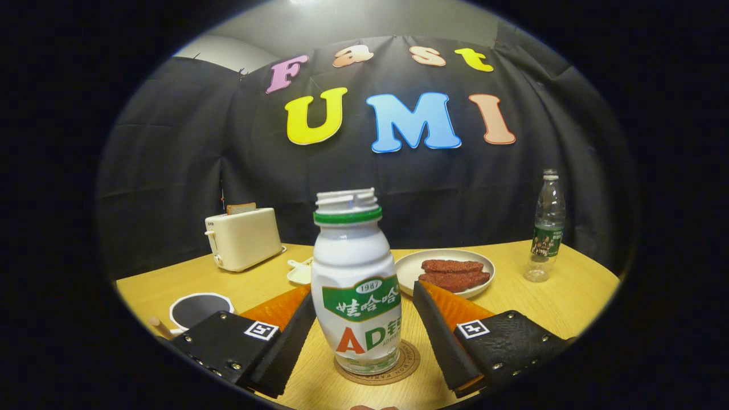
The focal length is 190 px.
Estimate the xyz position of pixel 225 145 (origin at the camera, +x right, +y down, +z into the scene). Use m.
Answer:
(-0.928, -0.492, 0.853)

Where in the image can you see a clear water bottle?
(548, 228)

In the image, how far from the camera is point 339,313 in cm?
9.2

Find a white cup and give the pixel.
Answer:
(196, 310)

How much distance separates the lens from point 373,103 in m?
0.642

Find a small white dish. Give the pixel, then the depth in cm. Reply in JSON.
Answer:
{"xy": [300, 272], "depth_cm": 37.9}

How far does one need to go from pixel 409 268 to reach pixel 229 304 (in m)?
0.325

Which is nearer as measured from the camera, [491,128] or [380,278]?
[380,278]

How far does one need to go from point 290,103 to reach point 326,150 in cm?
41.3

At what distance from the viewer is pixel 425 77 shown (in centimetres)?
57.2

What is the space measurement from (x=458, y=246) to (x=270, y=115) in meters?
1.167

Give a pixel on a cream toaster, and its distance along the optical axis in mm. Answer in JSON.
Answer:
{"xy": [242, 238], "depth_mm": 442}

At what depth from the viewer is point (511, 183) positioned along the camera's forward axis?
1.908 feet

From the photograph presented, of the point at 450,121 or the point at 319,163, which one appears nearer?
the point at 450,121

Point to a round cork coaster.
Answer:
(409,363)

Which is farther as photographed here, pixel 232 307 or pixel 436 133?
pixel 436 133

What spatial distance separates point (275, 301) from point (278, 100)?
43.44 inches

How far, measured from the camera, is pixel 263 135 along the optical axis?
0.791 m

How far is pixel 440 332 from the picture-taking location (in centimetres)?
7.4

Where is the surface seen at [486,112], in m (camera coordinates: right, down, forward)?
(0.484, -0.474, 0.550)

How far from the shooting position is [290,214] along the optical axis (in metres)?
0.813

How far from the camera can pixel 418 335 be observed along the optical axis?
0.180m

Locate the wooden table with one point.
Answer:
(569, 302)
